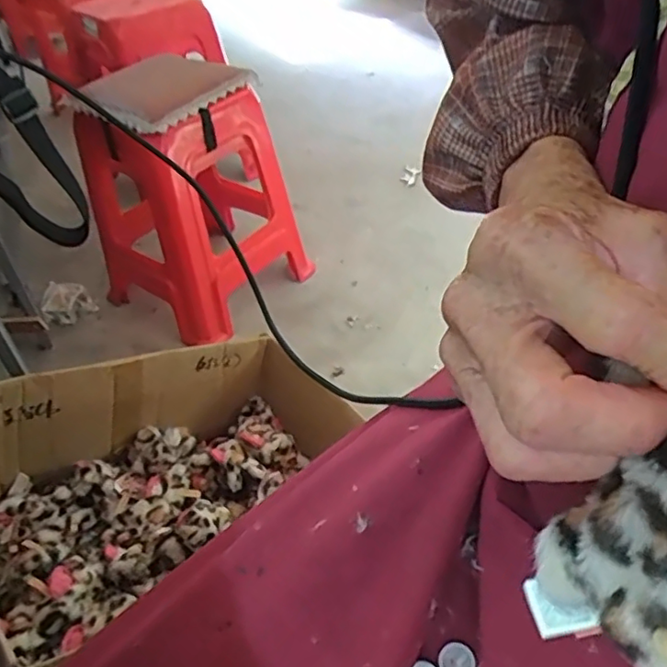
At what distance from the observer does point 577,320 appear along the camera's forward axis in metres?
0.156

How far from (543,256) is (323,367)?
44.65 inches

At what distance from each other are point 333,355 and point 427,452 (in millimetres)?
1004

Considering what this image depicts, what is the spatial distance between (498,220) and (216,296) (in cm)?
119.6

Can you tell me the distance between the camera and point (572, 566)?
0.598ft

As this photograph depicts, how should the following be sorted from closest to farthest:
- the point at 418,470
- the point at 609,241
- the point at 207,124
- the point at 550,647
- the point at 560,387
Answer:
the point at 560,387
the point at 609,241
the point at 550,647
the point at 418,470
the point at 207,124

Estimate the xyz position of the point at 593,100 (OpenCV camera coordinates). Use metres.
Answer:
(0.120, -0.108, 0.288)

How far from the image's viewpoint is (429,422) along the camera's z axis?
353mm

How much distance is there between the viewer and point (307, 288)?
1506 millimetres

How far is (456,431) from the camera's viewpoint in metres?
0.329

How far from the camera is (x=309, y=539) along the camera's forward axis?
1.036 ft

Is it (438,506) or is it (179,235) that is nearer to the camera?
(438,506)

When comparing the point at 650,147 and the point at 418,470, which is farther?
the point at 418,470

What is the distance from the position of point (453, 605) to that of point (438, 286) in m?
1.181

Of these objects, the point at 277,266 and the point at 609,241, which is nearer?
the point at 609,241

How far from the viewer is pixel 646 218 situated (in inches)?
7.42

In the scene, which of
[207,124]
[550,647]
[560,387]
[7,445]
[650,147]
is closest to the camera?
[560,387]

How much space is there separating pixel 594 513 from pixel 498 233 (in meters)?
0.084

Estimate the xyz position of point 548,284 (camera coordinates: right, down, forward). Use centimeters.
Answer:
(5.7, -1.3, 16.4)

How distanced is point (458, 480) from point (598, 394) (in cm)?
15.9

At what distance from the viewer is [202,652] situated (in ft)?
0.957

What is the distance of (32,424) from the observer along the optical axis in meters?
0.856

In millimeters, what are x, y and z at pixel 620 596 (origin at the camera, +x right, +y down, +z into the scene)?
(80, 73, 173)
